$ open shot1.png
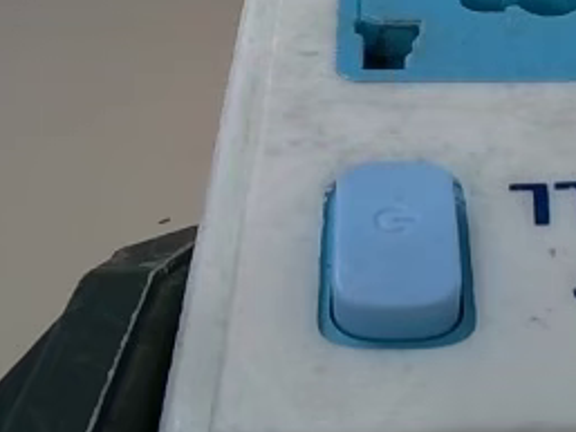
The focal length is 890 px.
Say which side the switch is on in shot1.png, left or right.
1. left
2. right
2. right
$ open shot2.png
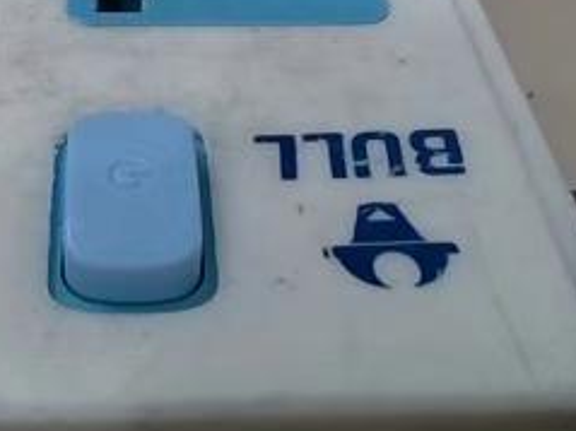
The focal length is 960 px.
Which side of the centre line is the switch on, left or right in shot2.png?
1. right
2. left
2. left
